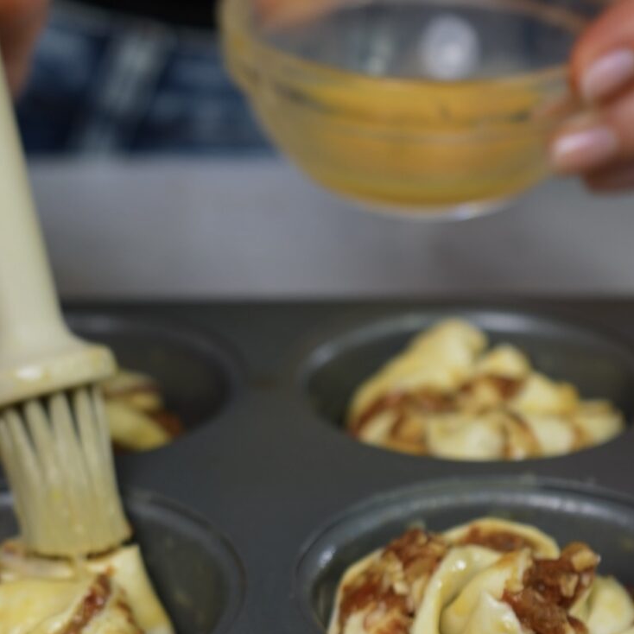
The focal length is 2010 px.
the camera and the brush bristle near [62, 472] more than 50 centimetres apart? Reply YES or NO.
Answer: NO.
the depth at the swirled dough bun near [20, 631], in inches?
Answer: Roughly 13.0 inches.
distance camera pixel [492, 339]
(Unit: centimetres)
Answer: Roughly 40.8 centimetres.
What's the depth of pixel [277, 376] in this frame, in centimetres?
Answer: Roughly 38.5 centimetres.
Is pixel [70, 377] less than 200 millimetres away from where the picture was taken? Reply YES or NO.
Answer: NO.
